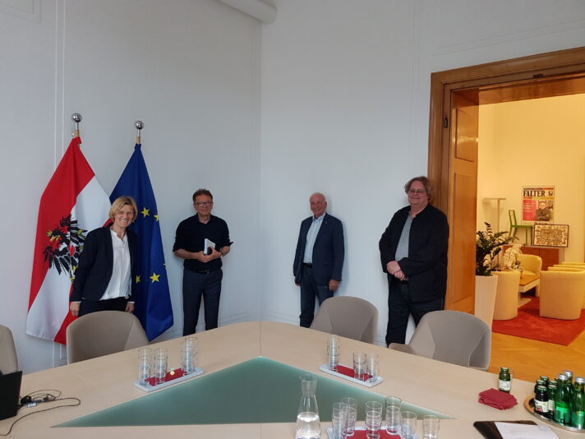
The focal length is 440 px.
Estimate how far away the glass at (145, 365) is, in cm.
222.4
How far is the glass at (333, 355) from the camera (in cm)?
226.0
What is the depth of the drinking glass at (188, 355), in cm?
239.4
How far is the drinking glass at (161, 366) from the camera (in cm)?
223.8
